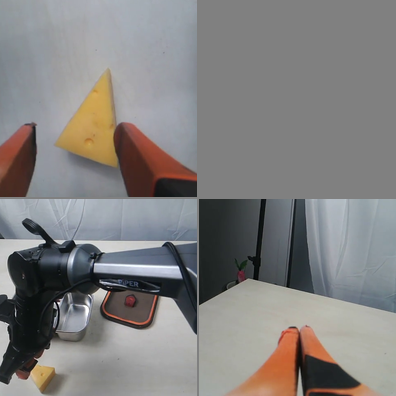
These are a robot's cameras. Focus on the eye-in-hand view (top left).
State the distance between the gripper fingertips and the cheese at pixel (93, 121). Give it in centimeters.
4.1 centimetres

